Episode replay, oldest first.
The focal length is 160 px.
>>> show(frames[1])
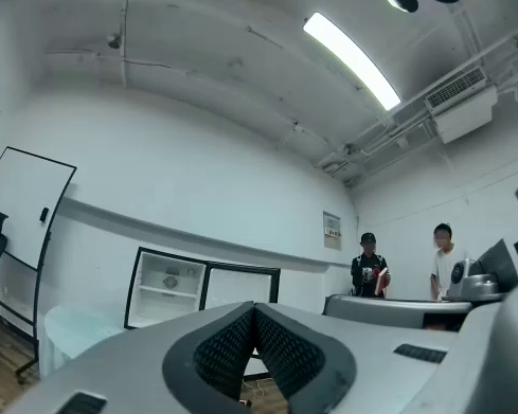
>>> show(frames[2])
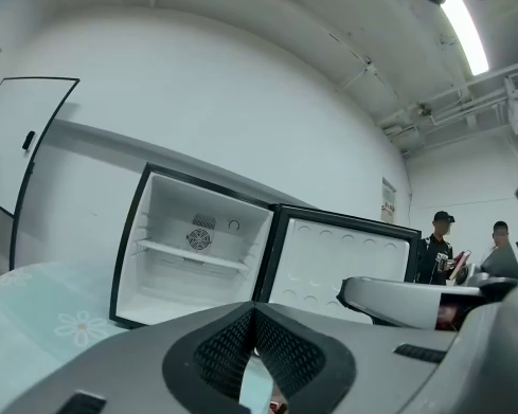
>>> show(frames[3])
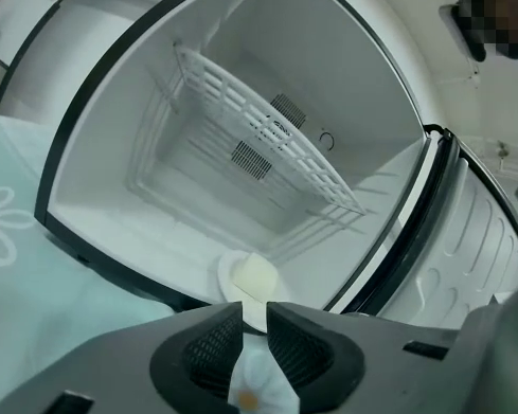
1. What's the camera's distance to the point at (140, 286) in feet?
0.4 ft
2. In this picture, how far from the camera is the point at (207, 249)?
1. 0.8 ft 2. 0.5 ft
1. 0.8 ft
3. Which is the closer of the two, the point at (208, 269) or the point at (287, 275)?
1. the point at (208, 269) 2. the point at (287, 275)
1. the point at (208, 269)
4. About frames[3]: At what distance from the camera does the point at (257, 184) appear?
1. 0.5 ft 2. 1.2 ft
2. 1.2 ft
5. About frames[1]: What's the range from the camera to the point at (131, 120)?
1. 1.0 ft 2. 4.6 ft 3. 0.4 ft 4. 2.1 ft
2. 4.6 ft
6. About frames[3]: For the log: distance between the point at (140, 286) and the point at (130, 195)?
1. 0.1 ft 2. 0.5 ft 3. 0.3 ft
2. 0.5 ft
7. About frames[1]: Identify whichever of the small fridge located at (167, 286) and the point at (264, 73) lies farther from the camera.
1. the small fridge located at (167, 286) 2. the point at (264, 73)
2. the point at (264, 73)
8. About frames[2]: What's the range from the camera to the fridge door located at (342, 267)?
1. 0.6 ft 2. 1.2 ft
2. 1.2 ft
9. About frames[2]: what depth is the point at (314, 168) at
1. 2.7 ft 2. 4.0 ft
2. 4.0 ft
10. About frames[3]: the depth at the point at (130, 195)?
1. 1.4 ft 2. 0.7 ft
2. 0.7 ft
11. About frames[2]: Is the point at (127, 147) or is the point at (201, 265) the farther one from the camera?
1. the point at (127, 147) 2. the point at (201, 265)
1. the point at (127, 147)
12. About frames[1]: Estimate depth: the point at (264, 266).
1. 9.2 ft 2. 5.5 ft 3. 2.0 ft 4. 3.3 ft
2. 5.5 ft
